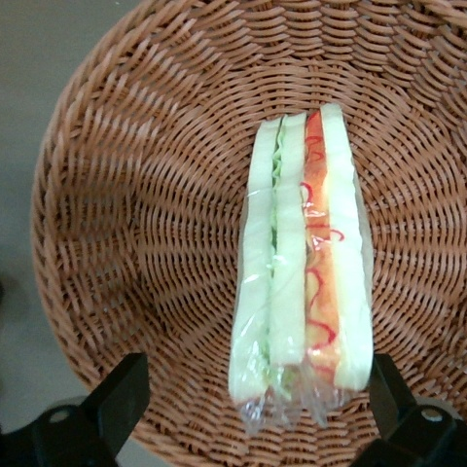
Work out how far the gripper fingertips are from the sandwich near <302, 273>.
5 cm
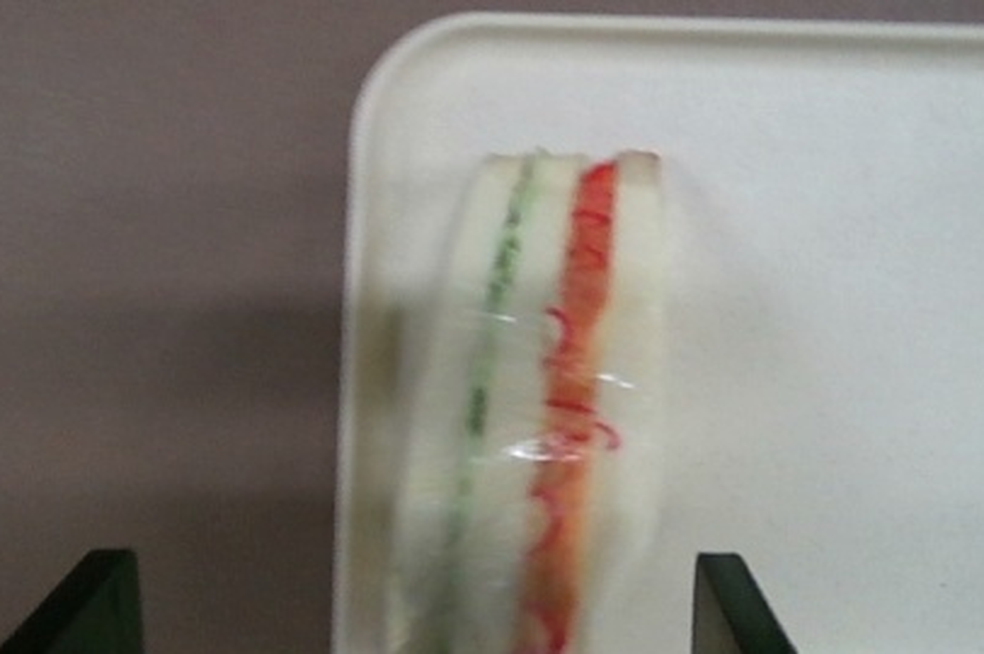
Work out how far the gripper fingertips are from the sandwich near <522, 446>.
6 cm
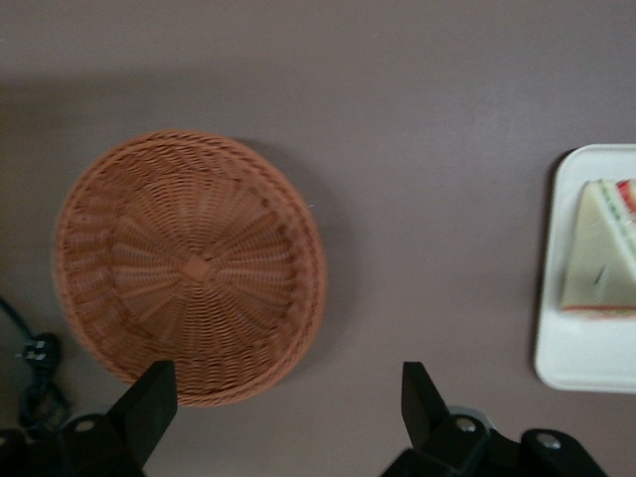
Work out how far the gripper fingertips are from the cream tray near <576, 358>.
41 cm
